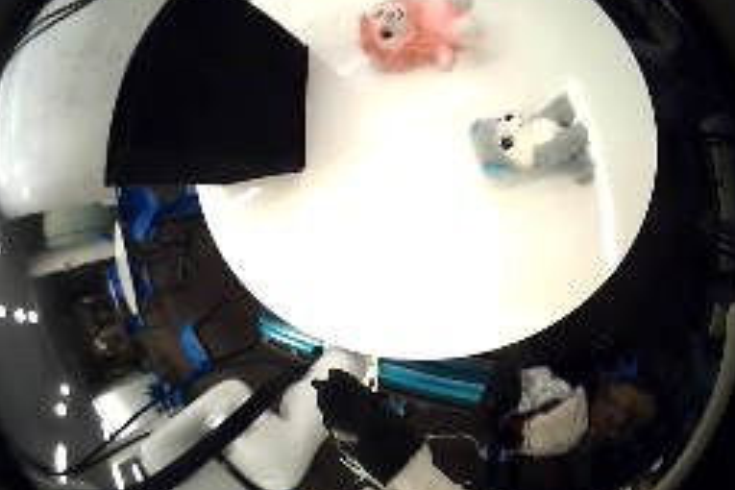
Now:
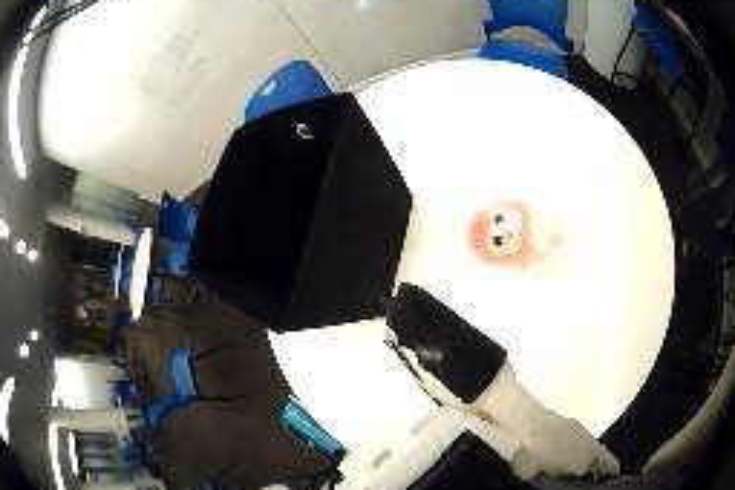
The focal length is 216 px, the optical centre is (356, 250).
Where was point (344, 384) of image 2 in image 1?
[287, 259]
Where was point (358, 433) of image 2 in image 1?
[316, 311]
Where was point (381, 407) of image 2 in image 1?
[327, 270]
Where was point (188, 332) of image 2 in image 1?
[188, 305]
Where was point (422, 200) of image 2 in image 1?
[317, 43]
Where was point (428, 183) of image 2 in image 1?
[320, 28]
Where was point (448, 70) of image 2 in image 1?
out of view
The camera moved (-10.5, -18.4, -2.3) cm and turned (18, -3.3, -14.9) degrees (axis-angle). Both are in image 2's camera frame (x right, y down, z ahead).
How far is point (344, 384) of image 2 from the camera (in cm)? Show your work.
Same point in image 1: (287, 259)
Lens distortion: too large to triangulate
Depth by eye ~ 43.2 cm
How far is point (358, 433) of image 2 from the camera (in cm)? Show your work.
Same point in image 1: (316, 311)
Lens distortion: too large to triangulate
Depth by eye ~ 38.7 cm
